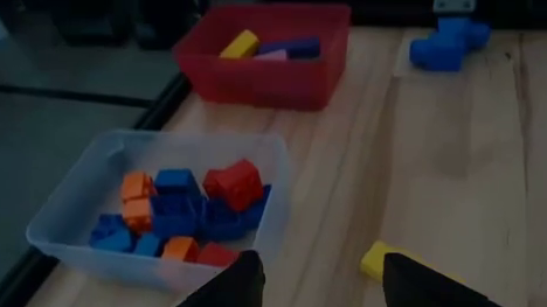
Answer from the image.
If the small orange cube located at <180, 249> is the target, which direction of camera turn would correct the aim, left or right? Format: JSON
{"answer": "left"}
If a hook dragged the blue block located at <175, 180> horizontally until it reached the nearer side edge of the picture, would it move right or left? Format: JSON
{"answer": "left"}
